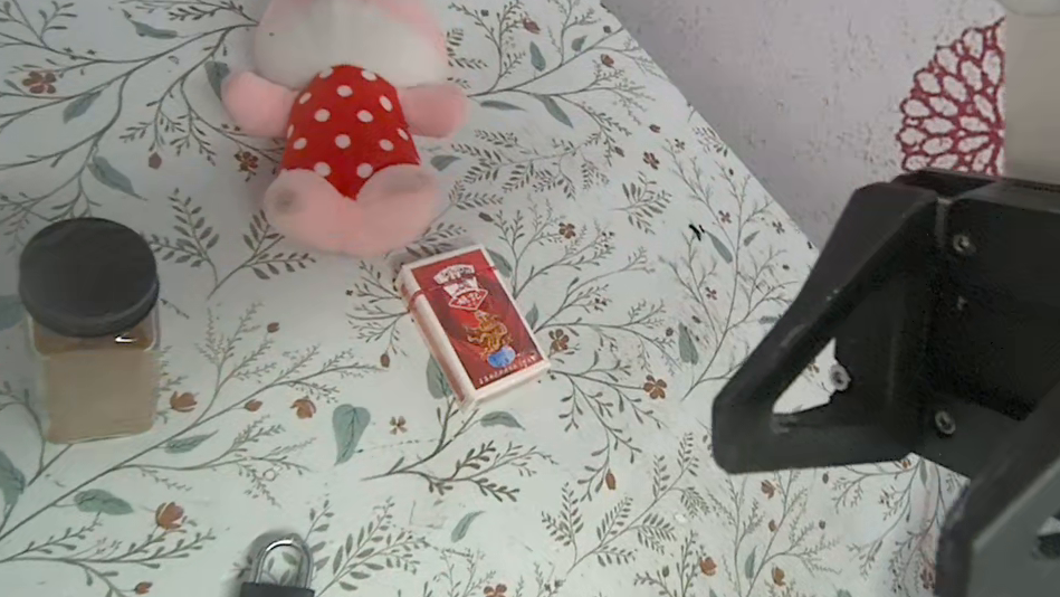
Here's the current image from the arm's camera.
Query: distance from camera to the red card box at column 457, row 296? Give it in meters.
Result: 0.456 meters
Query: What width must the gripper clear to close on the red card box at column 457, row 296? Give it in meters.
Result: 0.058 meters
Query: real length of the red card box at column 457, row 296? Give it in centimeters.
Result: 8.9 centimeters
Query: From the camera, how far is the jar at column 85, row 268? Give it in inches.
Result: 10.9 inches
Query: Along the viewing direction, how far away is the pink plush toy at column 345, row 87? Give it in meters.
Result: 0.431 meters
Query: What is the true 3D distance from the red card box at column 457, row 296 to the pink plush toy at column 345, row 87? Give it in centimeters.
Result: 12.8 centimeters
